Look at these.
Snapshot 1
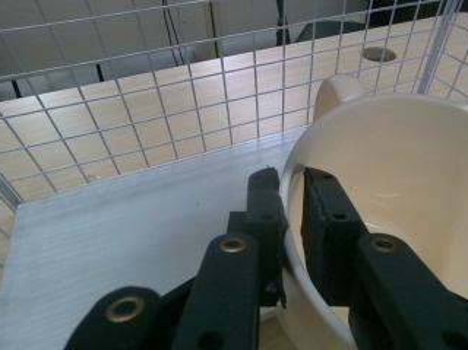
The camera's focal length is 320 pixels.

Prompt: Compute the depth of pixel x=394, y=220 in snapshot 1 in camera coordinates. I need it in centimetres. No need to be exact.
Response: 18

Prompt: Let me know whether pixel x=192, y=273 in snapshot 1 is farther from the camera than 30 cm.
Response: No.

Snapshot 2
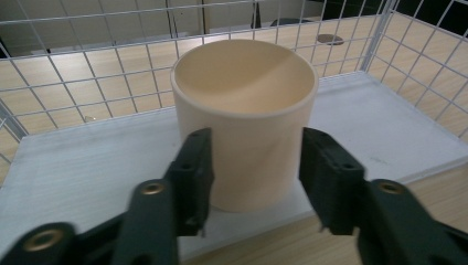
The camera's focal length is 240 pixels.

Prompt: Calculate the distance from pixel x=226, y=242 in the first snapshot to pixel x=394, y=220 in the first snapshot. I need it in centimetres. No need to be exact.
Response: 14

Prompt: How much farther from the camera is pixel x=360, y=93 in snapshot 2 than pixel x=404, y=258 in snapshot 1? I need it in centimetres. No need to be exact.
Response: 22

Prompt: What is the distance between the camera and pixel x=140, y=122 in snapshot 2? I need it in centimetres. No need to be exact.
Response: 24

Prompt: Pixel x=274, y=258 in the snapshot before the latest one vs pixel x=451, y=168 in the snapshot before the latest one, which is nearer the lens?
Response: pixel x=274, y=258 in the snapshot before the latest one

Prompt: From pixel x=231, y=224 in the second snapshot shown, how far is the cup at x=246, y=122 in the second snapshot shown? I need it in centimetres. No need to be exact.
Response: 10

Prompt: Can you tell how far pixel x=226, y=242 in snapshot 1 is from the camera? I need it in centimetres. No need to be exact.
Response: 7

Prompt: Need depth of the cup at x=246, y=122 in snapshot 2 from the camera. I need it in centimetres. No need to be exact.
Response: 9

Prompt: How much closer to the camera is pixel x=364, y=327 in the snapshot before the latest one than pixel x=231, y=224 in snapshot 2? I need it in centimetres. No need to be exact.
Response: 10

